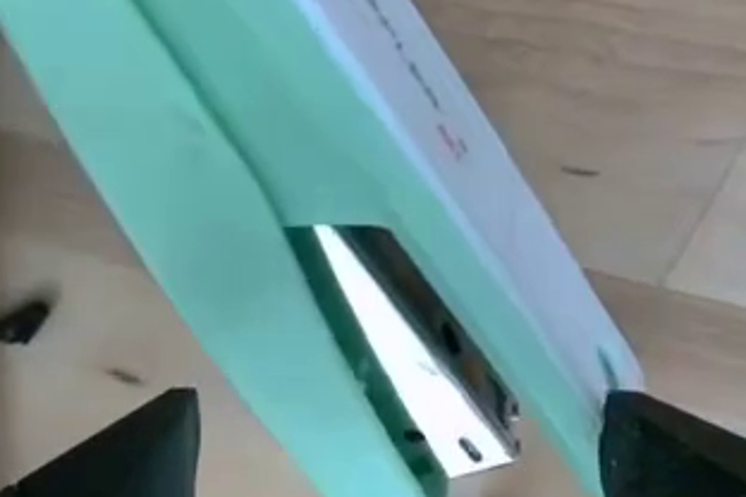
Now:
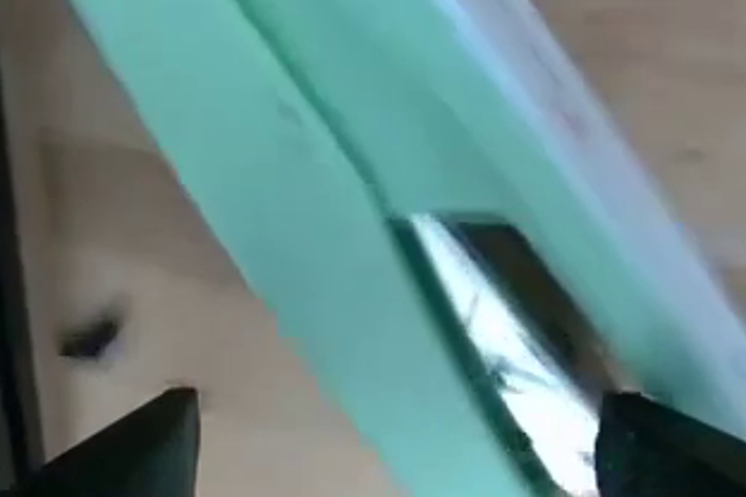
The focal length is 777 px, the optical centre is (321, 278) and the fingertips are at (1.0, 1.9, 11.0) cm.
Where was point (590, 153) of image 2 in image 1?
[466, 174]
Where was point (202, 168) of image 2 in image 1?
[114, 173]
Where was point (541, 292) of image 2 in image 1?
[427, 298]
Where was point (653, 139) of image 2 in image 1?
[542, 158]
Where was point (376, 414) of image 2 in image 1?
[273, 406]
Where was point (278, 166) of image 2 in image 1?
[184, 172]
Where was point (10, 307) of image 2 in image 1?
out of view
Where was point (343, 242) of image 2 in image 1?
[243, 248]
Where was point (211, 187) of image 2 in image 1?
[122, 192]
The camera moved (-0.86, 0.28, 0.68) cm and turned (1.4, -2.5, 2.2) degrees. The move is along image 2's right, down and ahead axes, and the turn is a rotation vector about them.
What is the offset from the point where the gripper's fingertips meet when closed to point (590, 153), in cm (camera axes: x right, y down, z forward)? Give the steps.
Same point in image 1: (466, 174)
Lens distortion: small
With the camera's turn undone = (466, 174) rotated by (-1.4, 2.5, -2.2) degrees = (497, 186)
Parallax in x = 497 − 590 = -93 px
Pixels from centre = 497 − 321 = 176 px
Depth = (focal length × move right − pixels from centre × move ahead) ÷ parallax = (777 × (-0.86) − 176 × 0.68) ÷ (-93) = (-668.22 − 119.68) ÷ (-93) = -787.9 ÷ (-93) = 8.5 cm
Right of the camera = (x − centre x) × depth ÷ focal length = (590 − 321) × 8.5 ÷ 777 = 2.9 cm
Down from the camera = (y − centre y) × depth ÷ focal length = (153 − 278) × 8.5 ÷ 777 = -1.4 cm
From the fingertips = (right, down, depth) − fingertips = (2.9, -1.4, 8.5) − (1.0, 1.9, 11.0) = (1.9, -3.3, -2.5) cm
Between the fingers? no
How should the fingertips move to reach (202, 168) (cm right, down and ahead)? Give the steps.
Same point in image 1: (114, 173)
Lens distortion: small
With the camera's turn undone = (114, 173) rotated by (-1.4, 2.5, -2.2) degrees = (147, 201)
Parallax in x = 147 − 202 = -55 px
Pixels from centre = 147 − 321 = -174 px
Depth = (focal length × move right − pixels from centre × move ahead) ÷ parallax = (777 × (-0.86) − (-174) × 0.68) ÷ (-55) = (-668.22 − (-118.32)) ÷ (-55) = -549.9 ÷ (-55) = 10.0 cm
Right of the camera = (x − centre x) × depth ÷ focal length = (202 − 321) × 10.0 ÷ 777 = -1.5 cm
Down from the camera = (y − centre y) × depth ÷ focal length = (168 − 278) × 10.0 ÷ 777 = -1.4 cm
From the fingertips = (right, down, depth) − fingertips = (-1.5, -1.4, 10.0) − (1.0, 1.9, 11.0) = (-2.5, -3.3, -1.0) cm
Between the fingers? no
